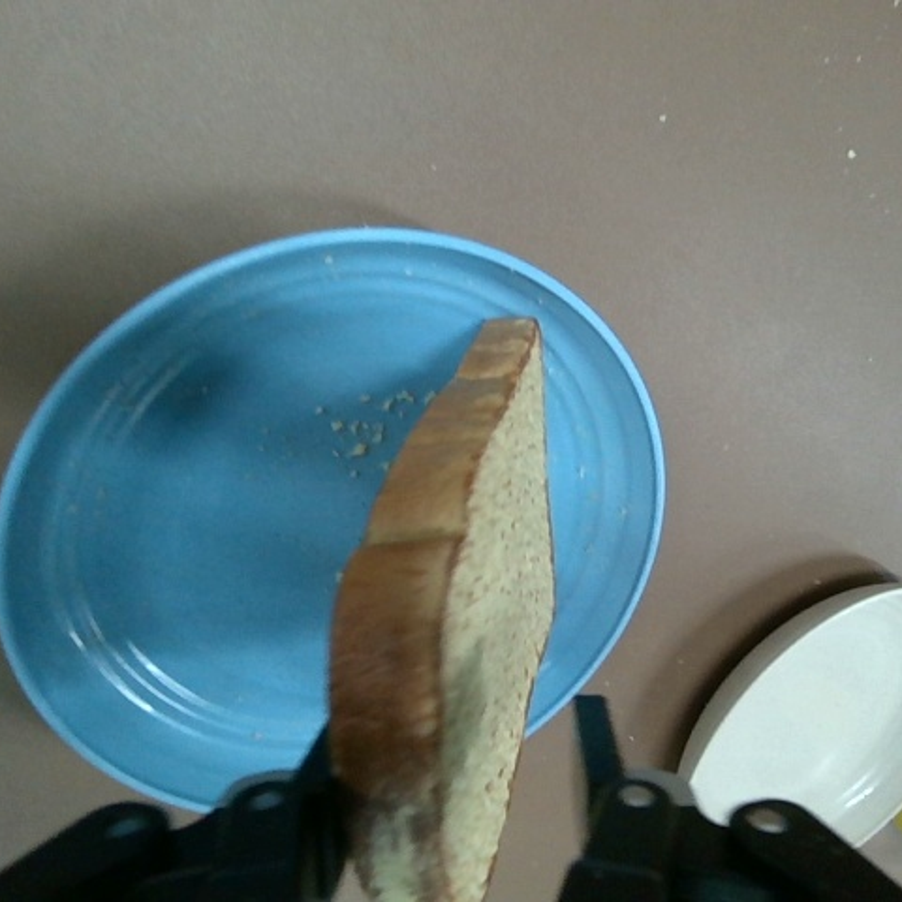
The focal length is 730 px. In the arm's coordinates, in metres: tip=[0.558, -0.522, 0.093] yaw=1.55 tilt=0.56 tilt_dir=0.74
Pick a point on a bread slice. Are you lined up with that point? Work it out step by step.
Bread slice: at (442, 621)
Going straight down, the gripper lands at: (471, 734)
Error right in the picture: about -0.013 m
Error up in the picture: about 0.064 m
Picture right, in the arm's axes = (cos(yaw), sin(yaw)) = (cos(1.55), sin(1.55)) = (0.021, 1.000)
Picture up, in the arm's axes = (-sin(yaw), cos(yaw)) = (-1.000, 0.021)
Move = error right * picture right + error up * picture up = -0.013 * (0.021, 1.000) + 0.064 * (-1.000, 0.021) = (-0.064, -0.012) m
New position = tip + move = (0.558, -0.522) + (-0.064, -0.012) = (0.494, -0.534) m
Length of the move = sqrt((-0.064)^2 + (-0.012)^2) = 0.065 m
Lined up (within 0.02 m)? 0.065 >= 0.02, so no
